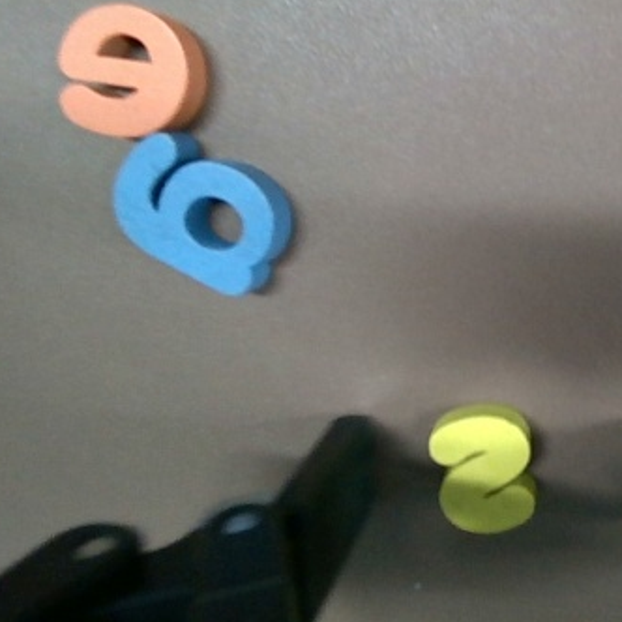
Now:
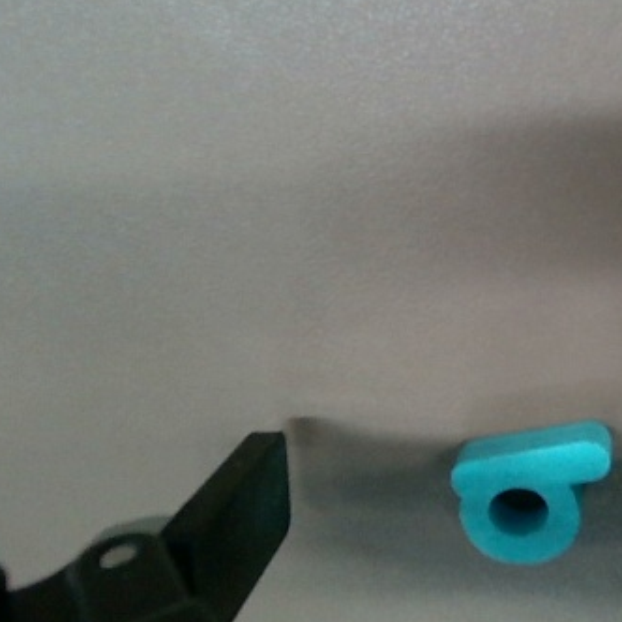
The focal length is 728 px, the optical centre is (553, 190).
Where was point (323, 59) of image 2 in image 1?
[184, 413]
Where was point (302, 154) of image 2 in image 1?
[144, 486]
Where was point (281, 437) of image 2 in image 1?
on the gripper
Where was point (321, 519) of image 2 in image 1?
out of view
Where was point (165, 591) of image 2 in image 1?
on the gripper
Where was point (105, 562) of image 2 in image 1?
on the gripper
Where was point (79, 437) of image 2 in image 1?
out of view
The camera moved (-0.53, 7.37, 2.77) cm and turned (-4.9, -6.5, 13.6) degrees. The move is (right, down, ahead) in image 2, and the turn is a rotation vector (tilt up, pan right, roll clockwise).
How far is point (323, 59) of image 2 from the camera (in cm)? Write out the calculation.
In image 1: (184, 413)
Lens distortion: small
Corrected for the turn = (184, 413) rotated by (4.9, 6.5, -13.6) degrees = (340, 404)
Shift in y = 404 - 59 = 345 px
Pixels from centre = 404 - 190 = 214 px
Depth = (focal length * move down - pixels from centre * move ahead) / shift = (728 * 7.37 - 214 * 2.77) / 345 = (5365.36 - 592.78) / 345 = 4772.58 / 345 = 13.8 cm
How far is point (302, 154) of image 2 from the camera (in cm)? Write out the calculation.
In image 1: (144, 486)
Lens distortion: small
Corrected for the turn = (144, 486) rotated by (4.9, 6.5, -13.6) degrees = (323, 474)
Shift in y = 474 - 154 = 320 px
Pixels from centre = 474 - 190 = 284 px
Depth = (focal length * move down - pixels from centre * move ahead) / shift = (728 * 7.37 - 284 * 2.77) / 320 = (5365.36 - 786.68) / 320 = 4578.68 / 320 = 14.3 cm
